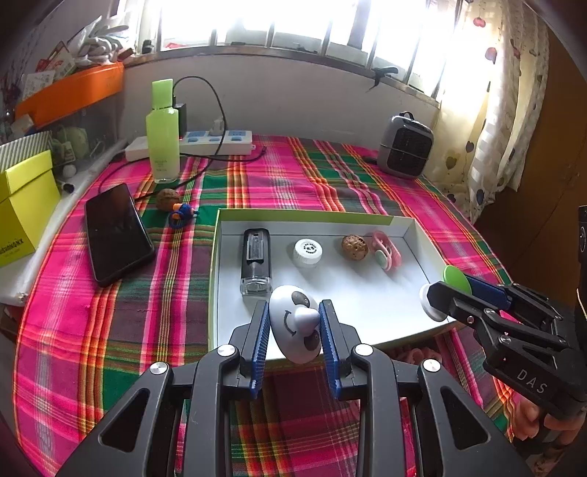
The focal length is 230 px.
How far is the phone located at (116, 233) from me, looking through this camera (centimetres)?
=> Maybe 19.6 cm.
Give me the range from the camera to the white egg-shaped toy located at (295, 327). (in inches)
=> Depth: 4.2 in.
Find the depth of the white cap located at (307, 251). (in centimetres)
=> I'd say 21.4 cm.
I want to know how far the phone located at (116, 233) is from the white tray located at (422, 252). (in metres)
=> Estimated: 0.366 m.
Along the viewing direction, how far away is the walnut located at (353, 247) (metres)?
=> Estimated at 0.226 m.
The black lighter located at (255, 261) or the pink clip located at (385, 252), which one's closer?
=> The black lighter is closest.
